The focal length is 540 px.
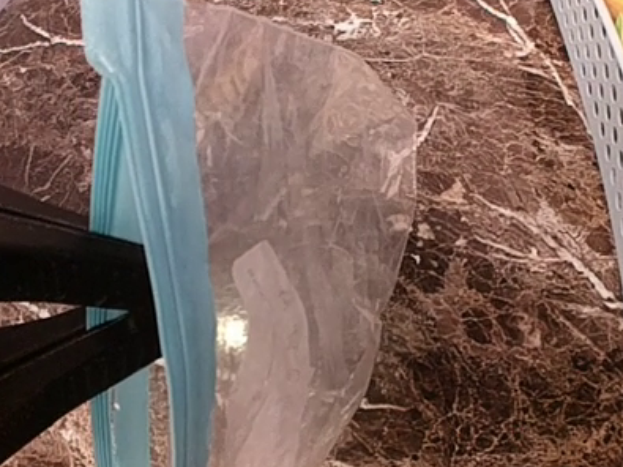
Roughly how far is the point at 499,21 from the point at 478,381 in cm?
24.5

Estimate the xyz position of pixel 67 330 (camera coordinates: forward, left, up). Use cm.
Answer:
(9.8, 4.8, -1.9)

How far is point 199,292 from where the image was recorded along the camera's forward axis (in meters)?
0.078

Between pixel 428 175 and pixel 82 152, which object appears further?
pixel 82 152

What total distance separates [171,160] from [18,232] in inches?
1.10

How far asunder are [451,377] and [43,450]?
0.230 meters

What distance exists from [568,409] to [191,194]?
22.6 cm

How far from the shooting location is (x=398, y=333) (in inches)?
10.33

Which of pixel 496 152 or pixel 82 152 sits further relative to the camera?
pixel 82 152

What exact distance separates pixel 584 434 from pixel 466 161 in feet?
0.527

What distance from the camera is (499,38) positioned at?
33.6 centimetres

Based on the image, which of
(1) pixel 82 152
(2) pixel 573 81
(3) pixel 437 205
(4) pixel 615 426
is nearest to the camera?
(4) pixel 615 426

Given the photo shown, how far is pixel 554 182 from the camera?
28.3 cm

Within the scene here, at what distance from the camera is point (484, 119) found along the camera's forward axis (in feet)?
1.015

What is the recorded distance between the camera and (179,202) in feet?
0.246

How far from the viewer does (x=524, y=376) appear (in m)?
0.241

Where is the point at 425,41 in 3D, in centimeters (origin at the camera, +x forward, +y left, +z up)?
(34.5, -7.6, 12.9)

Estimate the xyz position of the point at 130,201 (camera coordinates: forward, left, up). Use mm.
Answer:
(88, 30, 6)

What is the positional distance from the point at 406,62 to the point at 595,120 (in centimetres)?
12.7

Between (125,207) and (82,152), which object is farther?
(82,152)

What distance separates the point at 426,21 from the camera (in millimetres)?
354

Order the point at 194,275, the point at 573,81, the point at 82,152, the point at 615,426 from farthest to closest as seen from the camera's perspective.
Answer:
the point at 82,152 → the point at 573,81 → the point at 615,426 → the point at 194,275

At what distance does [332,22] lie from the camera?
1.207 feet
